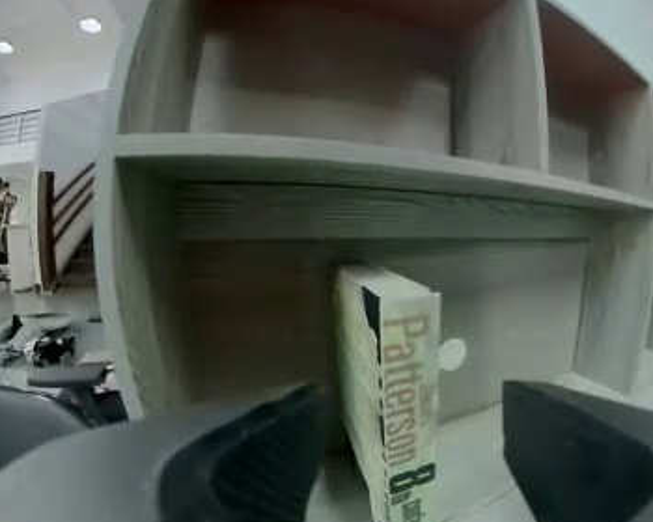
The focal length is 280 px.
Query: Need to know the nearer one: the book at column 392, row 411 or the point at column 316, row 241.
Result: book at column 392, row 411
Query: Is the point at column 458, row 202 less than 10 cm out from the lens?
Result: No
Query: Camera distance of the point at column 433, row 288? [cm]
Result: 32.5
